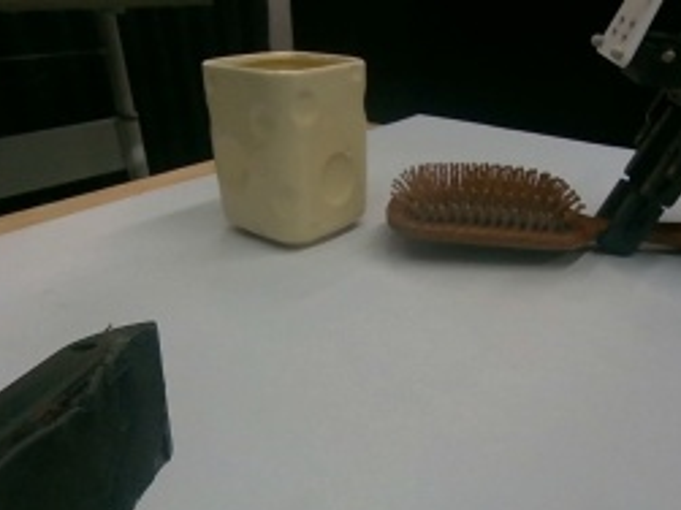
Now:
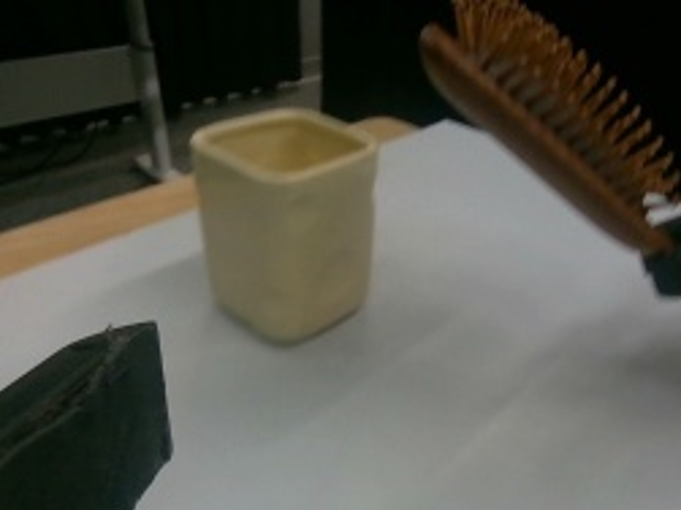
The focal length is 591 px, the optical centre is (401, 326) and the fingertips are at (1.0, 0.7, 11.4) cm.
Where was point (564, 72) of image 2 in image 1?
out of view
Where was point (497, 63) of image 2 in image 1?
out of view
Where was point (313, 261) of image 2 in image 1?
[316, 159]
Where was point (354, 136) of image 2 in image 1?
[340, 58]
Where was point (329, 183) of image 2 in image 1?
[326, 81]
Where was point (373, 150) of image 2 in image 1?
[358, 64]
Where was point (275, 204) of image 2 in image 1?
[282, 97]
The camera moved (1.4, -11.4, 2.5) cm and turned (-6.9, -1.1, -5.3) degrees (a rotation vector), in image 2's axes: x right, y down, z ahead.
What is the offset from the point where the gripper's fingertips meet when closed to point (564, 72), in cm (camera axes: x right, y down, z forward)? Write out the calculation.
Match in image 1: out of view, so can't triangulate
Depth ≈ 23.4 cm
Right of the camera = (x - centre x) × depth / focal length = (564 - 401) × 23.4 / 591 = 6.5 cm
Down from the camera = (y - centre y) × depth / focal length = (72 - 326) × 23.4 / 591 = -10.1 cm
From the fingertips = (right, down, depth) - fingertips = (6.5, -10.1, 23.4) - (1.0, 0.7, 11.4) = (5.5, -10.8, 12.0) cm
Is that point where the fingertips would close? no
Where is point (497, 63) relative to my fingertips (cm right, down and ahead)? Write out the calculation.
Match in image 1: out of view, so can't triangulate
Depth ≈ 22.5 cm
Right of the camera = (x - centre x) × depth / focal length = (497 - 401) × 22.5 / 591 = 3.7 cm
Down from the camera = (y - centre y) × depth / focal length = (63 - 326) × 22.5 / 591 = -10.0 cm
From the fingertips = (right, down, depth) - fingertips = (3.7, -10.0, 22.5) - (1.0, 0.7, 11.4) = (2.7, -10.7, 11.1) cm
Is that point where the fingertips would close? no
